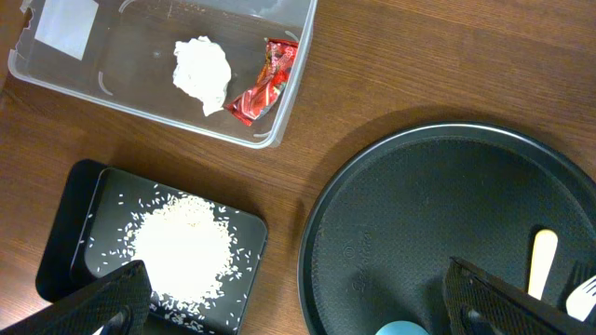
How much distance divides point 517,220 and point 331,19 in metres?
0.343

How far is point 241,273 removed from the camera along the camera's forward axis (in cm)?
38.9

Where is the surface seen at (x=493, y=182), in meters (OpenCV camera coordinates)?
(0.234, 0.017, 0.362)

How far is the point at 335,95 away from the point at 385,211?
16.2cm

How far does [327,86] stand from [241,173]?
162mm

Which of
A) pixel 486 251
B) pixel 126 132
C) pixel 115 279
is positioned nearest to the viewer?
pixel 115 279

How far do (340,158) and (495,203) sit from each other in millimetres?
194

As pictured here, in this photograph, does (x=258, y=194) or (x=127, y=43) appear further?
(x=127, y=43)

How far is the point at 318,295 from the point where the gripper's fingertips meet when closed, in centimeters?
31.0

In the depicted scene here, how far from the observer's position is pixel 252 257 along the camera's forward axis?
38.9 centimetres

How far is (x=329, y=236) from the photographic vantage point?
1.249 ft

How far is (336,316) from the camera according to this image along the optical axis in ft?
1.226

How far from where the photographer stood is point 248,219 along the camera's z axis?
0.391 meters

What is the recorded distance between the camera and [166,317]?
39.7 cm

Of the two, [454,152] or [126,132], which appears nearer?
[454,152]

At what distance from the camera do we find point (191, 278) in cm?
39.7

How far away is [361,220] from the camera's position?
0.378m

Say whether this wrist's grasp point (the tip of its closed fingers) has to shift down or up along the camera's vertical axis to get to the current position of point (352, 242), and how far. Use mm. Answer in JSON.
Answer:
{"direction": "down", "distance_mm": 59}

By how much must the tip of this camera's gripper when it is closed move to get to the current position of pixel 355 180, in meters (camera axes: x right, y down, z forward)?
(0.071, -0.019, 0.287)

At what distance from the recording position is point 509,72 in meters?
0.372

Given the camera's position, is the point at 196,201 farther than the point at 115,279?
Yes

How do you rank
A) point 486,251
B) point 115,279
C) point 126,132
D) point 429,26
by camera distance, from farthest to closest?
point 126,132 → point 429,26 → point 486,251 → point 115,279

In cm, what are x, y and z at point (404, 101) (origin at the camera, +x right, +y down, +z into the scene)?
(13.4, -8.5, 38.4)

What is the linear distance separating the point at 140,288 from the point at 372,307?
1.114 feet

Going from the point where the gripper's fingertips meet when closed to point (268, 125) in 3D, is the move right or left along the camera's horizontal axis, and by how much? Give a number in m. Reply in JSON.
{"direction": "left", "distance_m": 0.040}

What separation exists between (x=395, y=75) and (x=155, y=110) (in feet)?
1.078

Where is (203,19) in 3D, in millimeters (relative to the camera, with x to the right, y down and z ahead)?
(-135, -210, 422)
